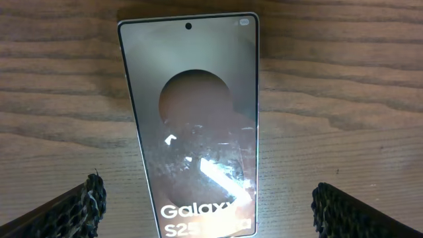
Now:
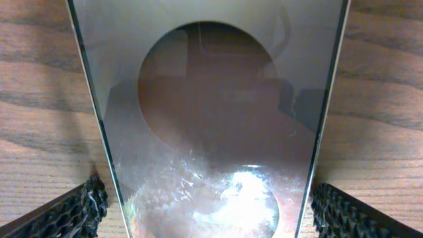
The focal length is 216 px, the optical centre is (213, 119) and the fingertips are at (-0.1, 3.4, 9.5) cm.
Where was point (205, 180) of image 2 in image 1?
[197, 155]
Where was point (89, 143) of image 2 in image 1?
[126, 140]
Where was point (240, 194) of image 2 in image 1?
[218, 162]
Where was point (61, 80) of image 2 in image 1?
[112, 104]
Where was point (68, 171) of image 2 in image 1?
[111, 160]
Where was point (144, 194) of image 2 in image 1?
[160, 170]
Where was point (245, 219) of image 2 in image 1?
[223, 180]
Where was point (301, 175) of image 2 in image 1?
[252, 147]
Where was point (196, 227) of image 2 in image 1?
[194, 187]
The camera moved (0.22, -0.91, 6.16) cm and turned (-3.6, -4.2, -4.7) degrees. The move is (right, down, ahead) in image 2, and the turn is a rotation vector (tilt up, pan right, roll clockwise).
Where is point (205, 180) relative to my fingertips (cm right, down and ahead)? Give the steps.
Same point in image 1: (197, 155)
Lens distortion: small
Without the rotation = (197, 155) rotated by (3.6, 4.2, 4.7) degrees = (211, 140)
Disparity in y = 140 - 180 = -40 px
Pixels from centre = 140 - 119 = 21 px
Depth = (focal length · move down - pixels from centre · move ahead) / disparity = (216 · (-0.91) - 21 · 6.16) / (-40) = (-196.56 - 129.36) / (-40) = -325.92 / (-40) = 8.1 cm
Right of the camera = (x - centre x) · depth / focal length = (205 - 213) · 8.1 / 216 = -0.3 cm
Down from the camera = (y - centre y) · depth / focal length = (180 - 119) · 8.1 / 216 = 2.3 cm
Offset = (right, down, depth) - fingertips = (-0.3, 2.3, 8.1) - (-0.1, 3.4, 9.5) = (-0.2, -1.1, -1.4) cm
Between the fingers? maybe
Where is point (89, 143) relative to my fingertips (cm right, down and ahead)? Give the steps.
Same point in image 1: (126, 140)
Lens distortion: small
Without the rotation = (126, 140) rotated by (3.6, 4.2, 4.7) degrees = (143, 120)
Disparity in x = 143 - 89 = 54 px
Pixels from centre = 143 - 213 = -70 px
Depth = (focal length · move right - pixels from centre · move ahead) / disparity = (216 · 0.22 - (-70) · 6.16) / 54 = (47.52 - (-431.2)) / 54 = 478.72 / 54 = 8.9 cm
Right of the camera = (x - centre x) · depth / focal length = (89 - 213) · 8.9 / 216 = -5.1 cm
Down from the camera = (y - centre y) · depth / focal length = (143 - 119) · 8.9 / 216 = 1.0 cm
Offset = (right, down, depth) - fingertips = (-5.1, 1.0, 8.9) - (-0.1, 3.4, 9.5) = (-5.0, -2.4, -0.6) cm
Between the fingers? no
